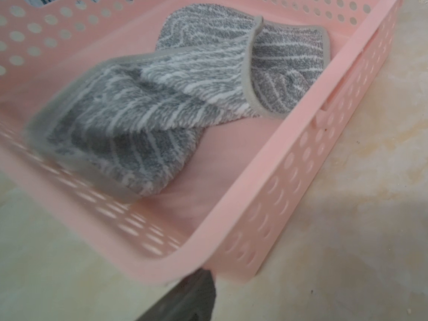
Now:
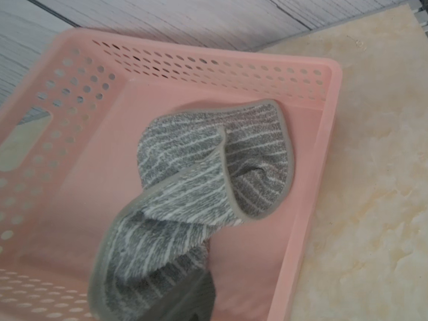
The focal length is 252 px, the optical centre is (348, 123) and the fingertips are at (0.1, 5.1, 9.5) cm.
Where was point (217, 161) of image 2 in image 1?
[242, 43]
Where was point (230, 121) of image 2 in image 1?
[270, 25]
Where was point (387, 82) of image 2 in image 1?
out of view
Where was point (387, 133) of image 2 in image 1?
out of view
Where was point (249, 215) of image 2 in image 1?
[262, 106]
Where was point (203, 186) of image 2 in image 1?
[217, 60]
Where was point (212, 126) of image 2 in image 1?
[249, 21]
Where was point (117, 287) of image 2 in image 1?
[71, 136]
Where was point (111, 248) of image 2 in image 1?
[87, 88]
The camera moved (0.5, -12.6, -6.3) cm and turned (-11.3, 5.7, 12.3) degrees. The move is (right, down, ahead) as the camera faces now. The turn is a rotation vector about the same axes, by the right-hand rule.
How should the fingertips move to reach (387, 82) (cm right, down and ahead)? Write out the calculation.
Same point in image 1: out of view, so can't triangulate
Estimated depth ≈ 33.7 cm
Right of the camera ≈ 5.2 cm
Down from the camera ≈ -5.1 cm
Offset = (right, down, depth) - fingertips = (5.2, -5.1, 33.7) - (0.1, 5.1, 9.5) = (5.1, -10.2, 24.2) cm
Would the fingertips close on that exact spot? no
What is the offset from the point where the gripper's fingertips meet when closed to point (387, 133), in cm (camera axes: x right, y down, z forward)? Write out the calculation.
Same point in image 1: out of view, so can't triangulate
Estimated depth ≈ 30.7 cm
Right of the camera = (x - centre x) * depth / focal length = (387 - 348) * 30.7 / 252 = 4.8 cm
Down from the camera = (y - centre y) * depth / focal length = (133 - 123) * 30.7 / 252 = 1.2 cm
Offset = (right, down, depth) - fingertips = (4.8, 1.2, 30.7) - (0.1, 5.1, 9.5) = (4.7, -3.9, 21.2) cm
Would the fingertips close on that exact spot? no
